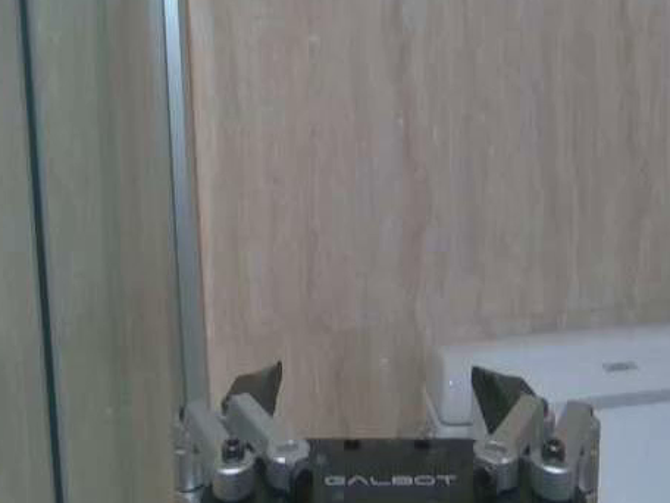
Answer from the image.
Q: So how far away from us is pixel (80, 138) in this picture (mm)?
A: 772 mm
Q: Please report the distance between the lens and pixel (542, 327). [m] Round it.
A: 0.84 m
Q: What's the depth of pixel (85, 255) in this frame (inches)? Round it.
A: 30 in
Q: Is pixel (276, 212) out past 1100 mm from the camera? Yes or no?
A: No
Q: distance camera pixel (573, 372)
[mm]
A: 636 mm
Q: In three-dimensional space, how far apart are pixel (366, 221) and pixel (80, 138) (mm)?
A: 466 mm
